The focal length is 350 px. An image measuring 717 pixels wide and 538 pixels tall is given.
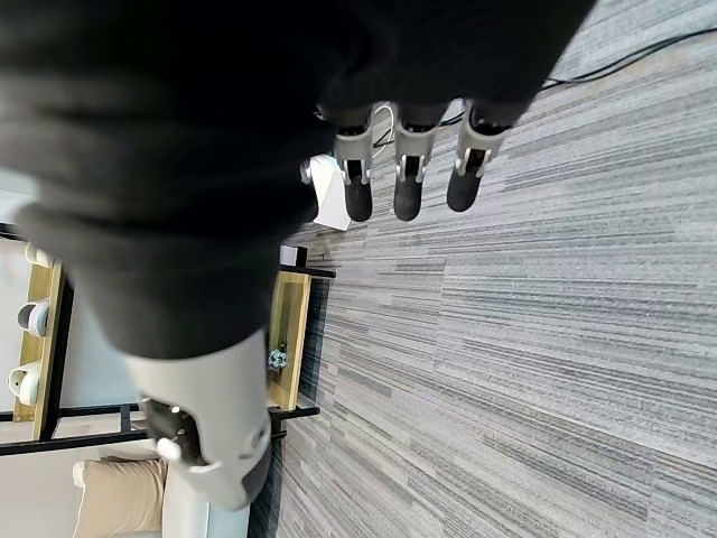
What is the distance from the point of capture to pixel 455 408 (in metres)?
0.805

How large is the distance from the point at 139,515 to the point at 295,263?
1.256 metres

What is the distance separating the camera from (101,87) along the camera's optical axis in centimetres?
3.6

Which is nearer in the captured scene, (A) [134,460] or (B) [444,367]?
(B) [444,367]

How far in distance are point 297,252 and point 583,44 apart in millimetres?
1124

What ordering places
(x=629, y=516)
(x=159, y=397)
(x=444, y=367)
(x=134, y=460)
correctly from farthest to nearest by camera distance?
(x=134, y=460), (x=444, y=367), (x=629, y=516), (x=159, y=397)

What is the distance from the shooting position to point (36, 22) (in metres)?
0.029

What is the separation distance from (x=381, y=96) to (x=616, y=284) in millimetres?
666

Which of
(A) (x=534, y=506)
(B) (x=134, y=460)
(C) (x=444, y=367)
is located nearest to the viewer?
(A) (x=534, y=506)

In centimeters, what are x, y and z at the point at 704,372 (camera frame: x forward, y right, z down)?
(47.1, 48.8, 12.0)

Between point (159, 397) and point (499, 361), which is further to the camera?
point (499, 361)

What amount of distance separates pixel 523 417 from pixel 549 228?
0.363 meters

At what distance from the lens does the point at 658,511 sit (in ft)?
1.609

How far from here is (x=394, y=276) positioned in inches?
40.09

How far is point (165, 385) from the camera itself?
0.063 meters

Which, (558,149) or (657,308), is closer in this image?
(657,308)

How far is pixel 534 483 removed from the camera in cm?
64.1

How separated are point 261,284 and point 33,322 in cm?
112.6

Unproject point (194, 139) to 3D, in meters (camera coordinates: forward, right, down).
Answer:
(0.040, -0.017, -0.016)

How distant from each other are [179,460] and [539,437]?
2.399 feet

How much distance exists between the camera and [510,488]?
68.1 centimetres

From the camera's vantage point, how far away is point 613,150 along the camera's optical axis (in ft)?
1.938

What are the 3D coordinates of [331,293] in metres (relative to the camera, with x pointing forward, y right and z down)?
(1.308, -0.043, 0.033)
